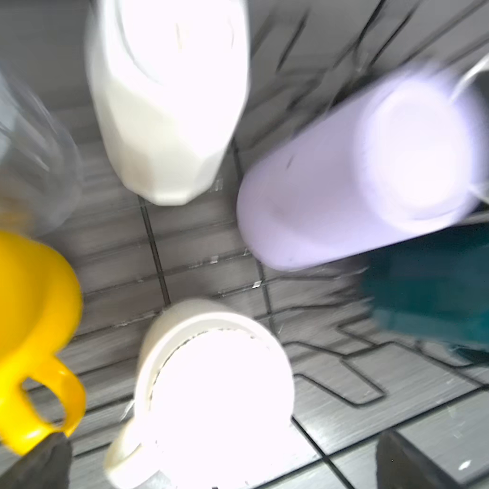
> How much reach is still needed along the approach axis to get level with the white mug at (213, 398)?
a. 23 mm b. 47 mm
b
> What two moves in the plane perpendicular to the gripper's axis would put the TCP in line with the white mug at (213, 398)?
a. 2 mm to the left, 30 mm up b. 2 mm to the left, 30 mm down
b
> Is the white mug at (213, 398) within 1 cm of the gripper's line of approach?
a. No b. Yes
a
